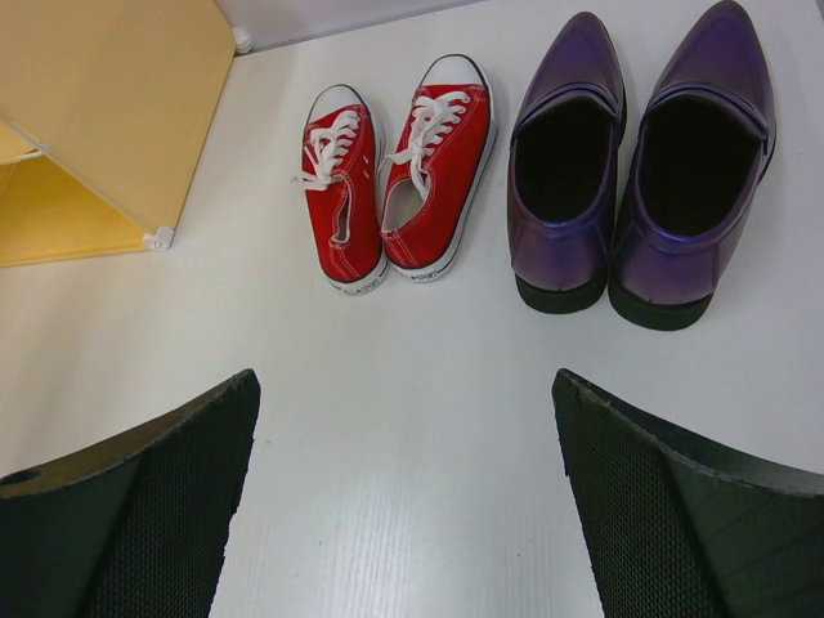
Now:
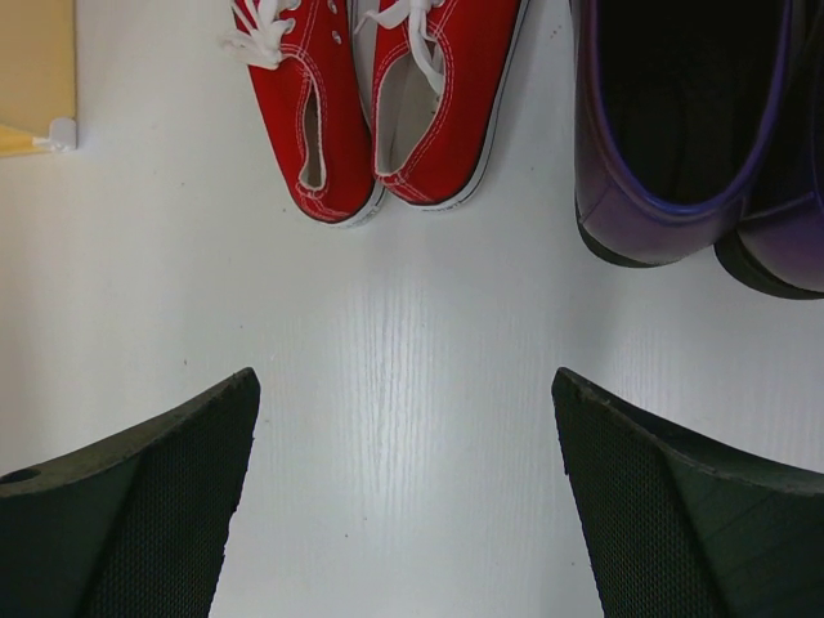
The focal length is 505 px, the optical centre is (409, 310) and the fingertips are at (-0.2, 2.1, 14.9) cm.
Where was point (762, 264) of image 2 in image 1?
[634, 292]
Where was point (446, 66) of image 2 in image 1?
[431, 183]
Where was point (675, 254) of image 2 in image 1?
[570, 277]
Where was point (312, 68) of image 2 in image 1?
[349, 182]
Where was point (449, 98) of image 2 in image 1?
[432, 197]
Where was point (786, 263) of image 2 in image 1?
[646, 284]
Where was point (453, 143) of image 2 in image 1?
[434, 224]
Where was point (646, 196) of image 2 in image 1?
[542, 222]
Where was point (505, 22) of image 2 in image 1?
[470, 167]
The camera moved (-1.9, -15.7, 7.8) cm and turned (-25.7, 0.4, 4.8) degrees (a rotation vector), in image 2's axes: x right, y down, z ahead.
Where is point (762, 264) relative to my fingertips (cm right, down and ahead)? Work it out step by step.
In image 1: (634, 292)
Lens distortion: small
With the camera's turn undone = (634, 292) rotated by (25.7, -0.4, -4.8) degrees = (648, 22)
Disparity in y = 22 - 264 = -242 px
Pixels from centre = 22 - 310 = -288 px
Depth = (focal length * move down - pixels from centre * move ahead) / disparity = (505 * (-15.7) - (-288) * 7.8) / (-242) = (-7928.5 - (-2246.4)) / (-242) = -5682.1 / (-242) = 23.5 cm
Right of the camera ~ 16.7 cm
Down from the camera ~ -2.2 cm
Offset = (right, down, depth) - fingertips = (16.7, -2.2, 23.5) - (-0.2, 2.1, 14.9) = (16.9, -4.3, 8.6) cm
Would closing now pinch that exact spot? no
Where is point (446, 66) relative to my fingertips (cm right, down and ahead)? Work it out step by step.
In image 1: (431, 183)
Lens distortion: small
With the camera's turn undone = (431, 183) rotated by (25.7, -0.4, -4.8) degrees = (408, -112)
Disparity in y = -112 - 66 = -178 px
Pixels from centre = -112 - 310 = -422 px
Depth = (focal length * move down - pixels from centre * move ahead) / disparity = (505 * (-15.7) - (-422) * 7.8) / (-178) = (-7928.5 - (-3291.6)) / (-178) = -4636.9 / (-178) = 26.0 cm
Right of the camera = (x - centre x) * depth / focal length = (446 - 409) * 26.0 / 505 = 1.9 cm
Down from the camera = (y - centre y) * depth / focal length = (66 - 310) * 26.0 / 505 = -12.6 cm
Offset = (right, down, depth) - fingertips = (1.9, -12.6, 26.0) - (-0.2, 2.1, 14.9) = (2.1, -14.7, 11.1) cm
Would closing now pinch that exact spot? no
